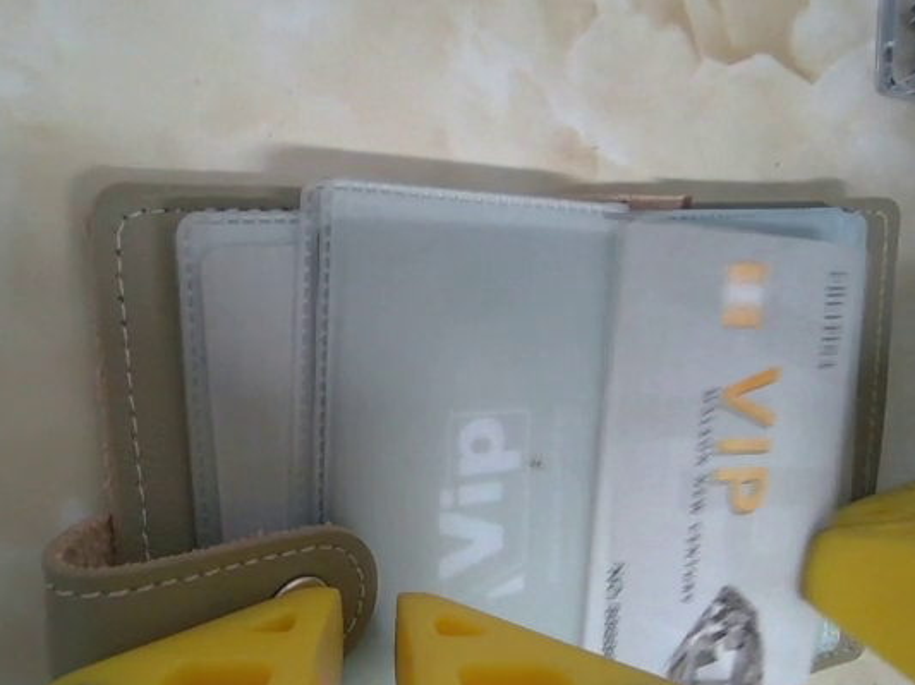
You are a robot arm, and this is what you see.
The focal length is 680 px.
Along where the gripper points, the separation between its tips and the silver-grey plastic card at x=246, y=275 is 1.6 centimetres.
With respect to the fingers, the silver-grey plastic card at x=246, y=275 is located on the left.
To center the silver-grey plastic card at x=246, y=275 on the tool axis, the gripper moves 1.6 centimetres left and 4.5 centimetres up.
